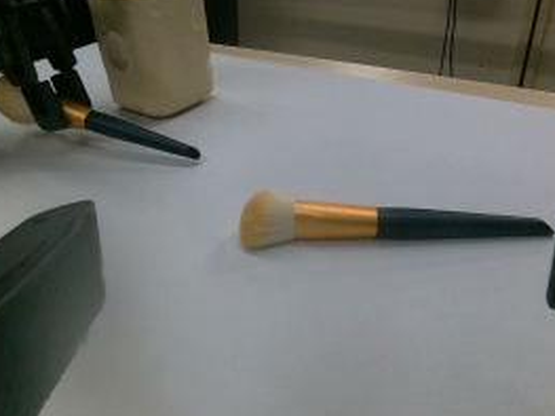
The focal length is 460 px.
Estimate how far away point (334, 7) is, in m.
1.577
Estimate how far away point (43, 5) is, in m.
0.351
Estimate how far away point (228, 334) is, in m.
0.207
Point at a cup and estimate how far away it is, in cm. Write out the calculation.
Pixel: (152, 45)
Edges: (103, 56), (207, 39)
Span in pixels = sqrt((207 - 103)^2 + (56 - 39)^2) = 105 px
Physical span: about 9.4 cm
Depth = focal length * physical span / span in pixels = 460 * 9.4 / 105 = 41.2 cm
